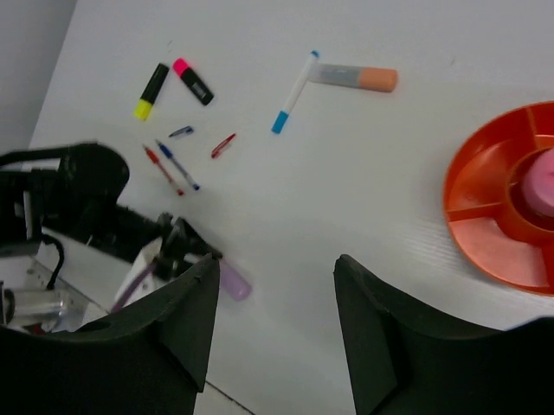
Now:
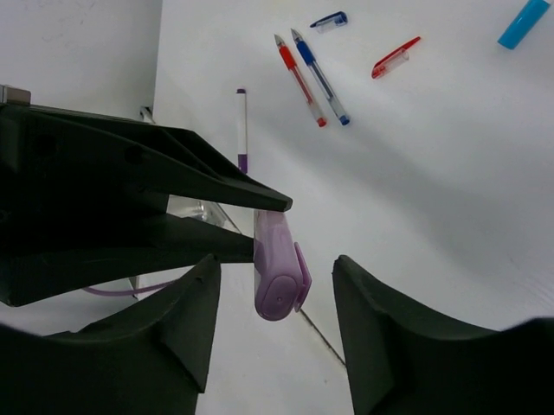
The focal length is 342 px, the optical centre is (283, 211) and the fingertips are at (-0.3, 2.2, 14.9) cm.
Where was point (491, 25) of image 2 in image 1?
[267, 124]
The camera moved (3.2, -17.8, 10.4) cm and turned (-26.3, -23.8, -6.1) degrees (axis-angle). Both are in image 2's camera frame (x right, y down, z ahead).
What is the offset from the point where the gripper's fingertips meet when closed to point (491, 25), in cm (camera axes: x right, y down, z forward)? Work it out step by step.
Match in image 1: (267, 124)
Lens distortion: small
Without the rotation = (267, 124) rotated by (26.3, 23.8, 6.1) degrees = (460, -96)
Disparity in y = -96 - 25 = -121 px
Pixels from centre = -96 - 211 = -307 px
Depth = (focal length * move down - pixels from centre * move ahead) / disparity = (342 * (-17.8) - (-307) * 10.4) / (-121) = (-6087.6 - (-3192.8)) / (-121) = -2894.8 / (-121) = 23.9 cm
Right of the camera ~ 14.7 cm
Down from the camera ~ -13.2 cm
From the fingertips = (right, down, depth) - fingertips = (14.7, -13.2, 23.9) - (-0.3, 2.2, 14.9) = (15.0, -15.4, 9.0) cm
Between the fingers? no
